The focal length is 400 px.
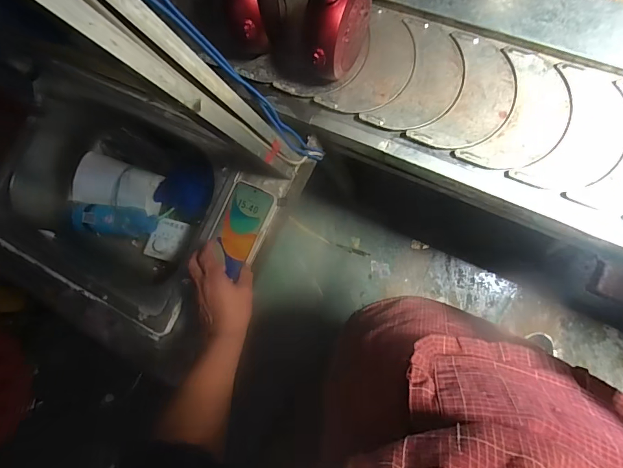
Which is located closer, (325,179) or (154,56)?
(154,56)

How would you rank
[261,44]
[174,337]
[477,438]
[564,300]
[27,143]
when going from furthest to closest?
1. [564,300]
2. [27,143]
3. [174,337]
4. [261,44]
5. [477,438]

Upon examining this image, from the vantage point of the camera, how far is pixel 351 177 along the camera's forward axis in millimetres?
1239

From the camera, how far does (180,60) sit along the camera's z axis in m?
0.299

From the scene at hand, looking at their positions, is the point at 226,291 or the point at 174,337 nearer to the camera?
the point at 226,291

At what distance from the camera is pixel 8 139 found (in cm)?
75.7

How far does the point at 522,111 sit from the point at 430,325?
0.327 metres

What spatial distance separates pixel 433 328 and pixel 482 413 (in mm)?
203

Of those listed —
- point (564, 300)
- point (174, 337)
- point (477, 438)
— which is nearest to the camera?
point (477, 438)

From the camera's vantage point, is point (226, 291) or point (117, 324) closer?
point (226, 291)

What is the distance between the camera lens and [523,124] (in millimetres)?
556

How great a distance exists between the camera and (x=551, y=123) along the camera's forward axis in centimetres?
54.8

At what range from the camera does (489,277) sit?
3.937 ft

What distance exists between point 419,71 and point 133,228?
62.2 cm

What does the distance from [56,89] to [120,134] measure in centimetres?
14.4

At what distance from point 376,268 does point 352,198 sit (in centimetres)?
23.4

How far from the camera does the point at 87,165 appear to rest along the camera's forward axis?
856mm

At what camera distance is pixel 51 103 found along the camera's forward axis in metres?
0.806

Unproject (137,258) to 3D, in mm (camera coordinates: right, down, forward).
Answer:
(-376, 52, 854)

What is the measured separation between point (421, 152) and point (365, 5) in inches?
8.67

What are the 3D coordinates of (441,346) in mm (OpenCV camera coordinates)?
(140, 121, 434)

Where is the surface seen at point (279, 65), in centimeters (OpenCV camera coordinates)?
(-5.5, -28.6, 65.9)

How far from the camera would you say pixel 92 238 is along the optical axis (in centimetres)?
84.2
